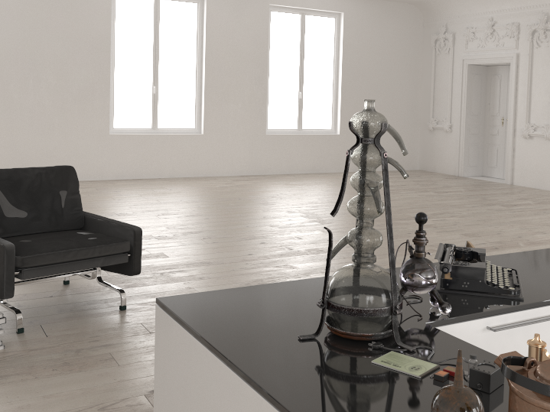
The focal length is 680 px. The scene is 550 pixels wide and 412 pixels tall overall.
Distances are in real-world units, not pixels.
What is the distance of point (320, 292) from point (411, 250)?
37 cm

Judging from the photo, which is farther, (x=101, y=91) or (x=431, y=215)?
(x=101, y=91)

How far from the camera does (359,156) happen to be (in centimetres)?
181

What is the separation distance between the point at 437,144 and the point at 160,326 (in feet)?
44.4

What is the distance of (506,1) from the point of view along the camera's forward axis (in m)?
12.8

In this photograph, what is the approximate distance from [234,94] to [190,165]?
1.65m

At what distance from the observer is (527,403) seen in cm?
99

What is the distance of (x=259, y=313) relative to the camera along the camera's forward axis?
2.08 meters

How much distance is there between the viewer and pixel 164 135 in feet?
41.8

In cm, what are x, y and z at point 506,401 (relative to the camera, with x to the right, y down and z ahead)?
(51, 43, 150)

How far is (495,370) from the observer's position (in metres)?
1.55

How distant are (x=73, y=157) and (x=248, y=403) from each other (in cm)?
1105

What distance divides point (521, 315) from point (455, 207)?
8080mm

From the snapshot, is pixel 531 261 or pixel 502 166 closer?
pixel 531 261

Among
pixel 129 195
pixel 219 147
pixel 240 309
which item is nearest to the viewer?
pixel 240 309

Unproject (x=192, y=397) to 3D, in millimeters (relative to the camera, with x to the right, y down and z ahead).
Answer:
(-227, 529, 1964)

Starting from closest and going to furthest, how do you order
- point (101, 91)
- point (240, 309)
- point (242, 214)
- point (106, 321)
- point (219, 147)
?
point (240, 309)
point (106, 321)
point (242, 214)
point (101, 91)
point (219, 147)

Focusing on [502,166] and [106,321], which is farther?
[502,166]

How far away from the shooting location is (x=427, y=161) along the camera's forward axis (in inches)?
604

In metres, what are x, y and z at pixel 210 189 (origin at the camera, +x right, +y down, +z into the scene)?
(-1.06, -0.28, 11.36)

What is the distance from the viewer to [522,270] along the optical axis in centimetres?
266

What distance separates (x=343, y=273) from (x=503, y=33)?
12.5 metres

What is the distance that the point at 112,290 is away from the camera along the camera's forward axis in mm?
5487
